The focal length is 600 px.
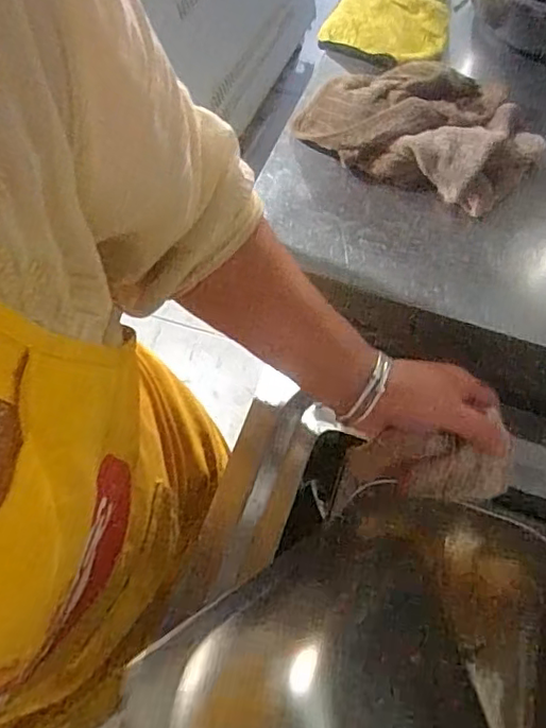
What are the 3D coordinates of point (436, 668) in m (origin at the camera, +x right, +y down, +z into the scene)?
(0.162, 0.286, 0.624)

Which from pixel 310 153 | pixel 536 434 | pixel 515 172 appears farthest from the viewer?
pixel 536 434

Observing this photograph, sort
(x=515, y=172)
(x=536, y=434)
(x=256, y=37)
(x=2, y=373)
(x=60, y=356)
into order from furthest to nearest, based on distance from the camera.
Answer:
(x=256, y=37)
(x=536, y=434)
(x=515, y=172)
(x=60, y=356)
(x=2, y=373)

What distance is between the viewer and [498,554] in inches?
25.12

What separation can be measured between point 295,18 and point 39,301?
59.43 inches

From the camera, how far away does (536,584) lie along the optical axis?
62.0 centimetres

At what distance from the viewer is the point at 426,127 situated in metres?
0.475

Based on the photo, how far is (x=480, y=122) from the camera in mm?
489

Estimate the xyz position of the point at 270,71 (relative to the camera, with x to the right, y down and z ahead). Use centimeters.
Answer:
(-1.1, -86.9, 169.1)

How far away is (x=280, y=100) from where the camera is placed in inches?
70.35

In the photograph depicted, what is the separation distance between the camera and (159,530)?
0.564 m

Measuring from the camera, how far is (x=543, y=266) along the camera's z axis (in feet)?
1.547

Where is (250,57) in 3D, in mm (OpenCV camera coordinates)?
(-69, -895, 1664)

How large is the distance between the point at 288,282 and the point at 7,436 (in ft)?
0.683

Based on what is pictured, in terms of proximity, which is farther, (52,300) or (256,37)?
(256,37)

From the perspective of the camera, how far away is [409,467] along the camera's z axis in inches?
17.98

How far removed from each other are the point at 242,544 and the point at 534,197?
42.6 centimetres

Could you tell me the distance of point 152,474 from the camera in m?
0.522

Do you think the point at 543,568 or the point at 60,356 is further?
the point at 543,568

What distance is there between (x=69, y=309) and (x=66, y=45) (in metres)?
0.115

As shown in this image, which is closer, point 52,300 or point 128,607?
point 52,300

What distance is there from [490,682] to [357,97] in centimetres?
55.8

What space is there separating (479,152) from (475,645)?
0.473 m
